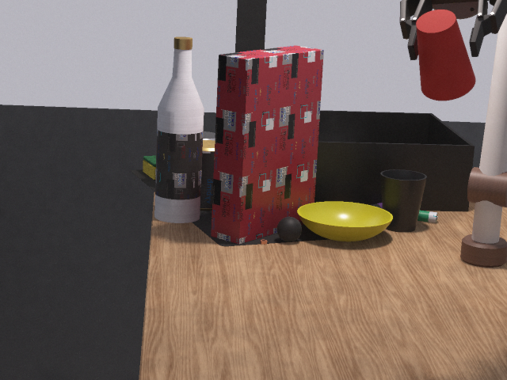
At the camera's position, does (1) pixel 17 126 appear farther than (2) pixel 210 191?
Yes

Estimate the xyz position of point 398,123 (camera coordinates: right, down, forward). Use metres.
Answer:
(0.288, -0.133, 2.446)

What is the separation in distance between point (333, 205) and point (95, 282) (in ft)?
6.404

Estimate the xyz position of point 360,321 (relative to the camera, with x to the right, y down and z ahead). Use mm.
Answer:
(141, 173, 1621)

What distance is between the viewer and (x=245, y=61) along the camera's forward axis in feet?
6.108

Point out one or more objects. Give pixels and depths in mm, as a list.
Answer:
- bottle (179,142): 1999 mm
- box (264,139): 1930 mm

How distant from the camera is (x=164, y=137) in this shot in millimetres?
2005

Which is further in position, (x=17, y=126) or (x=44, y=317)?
(x=17, y=126)

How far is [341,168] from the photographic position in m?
2.150

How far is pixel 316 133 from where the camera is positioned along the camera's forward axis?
203.5 centimetres

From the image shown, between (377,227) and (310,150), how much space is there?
182 mm

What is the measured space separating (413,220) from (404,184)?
6.9 cm

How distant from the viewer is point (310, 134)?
2.021m

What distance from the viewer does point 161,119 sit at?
200.4cm

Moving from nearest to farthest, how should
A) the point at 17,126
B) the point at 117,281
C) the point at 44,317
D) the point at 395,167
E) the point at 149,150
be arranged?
the point at 395,167 → the point at 44,317 → the point at 117,281 → the point at 149,150 → the point at 17,126

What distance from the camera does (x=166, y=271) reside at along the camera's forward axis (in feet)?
5.850

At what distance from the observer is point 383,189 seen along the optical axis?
2.044m

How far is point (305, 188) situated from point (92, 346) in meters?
1.496
